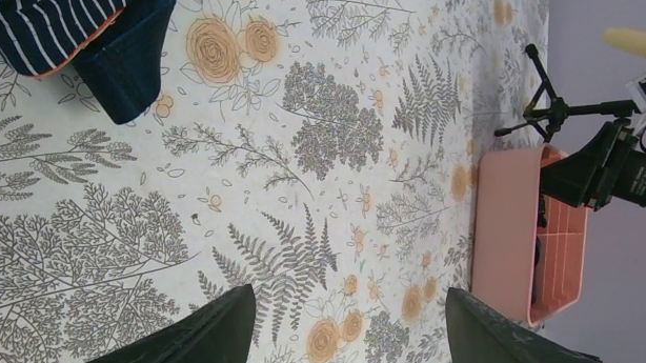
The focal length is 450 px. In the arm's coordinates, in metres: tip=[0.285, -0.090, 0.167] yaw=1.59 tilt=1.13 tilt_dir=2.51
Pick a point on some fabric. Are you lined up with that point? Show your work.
Fabric: at (284, 182)
Spot straight below the gripper: (122, 261)
Gap right in the image ≈ 0.120 m
Gap up in the image ≈ 0.048 m
Image right, in the arm's axes = (cos(yaw), sin(yaw)) = (cos(1.59), sin(1.59)) = (-0.019, 1.000)
Image up, in the arm's axes = (-sin(yaw), cos(yaw)) = (-1.000, -0.019)
Move = gap right · image right + gap up · image up = 0.120 · (-0.019, 1.000) + 0.048 · (-1.000, -0.019) = (-0.050, 0.119) m
Goal = tip + move = (0.285, -0.090) + (-0.050, 0.119) = (0.235, 0.029) m
Distance to move = √((-0.050)² + 0.119²) = 0.129 m
Lined up (within 0.02 m)? 0.129 ≥ 0.02, so no
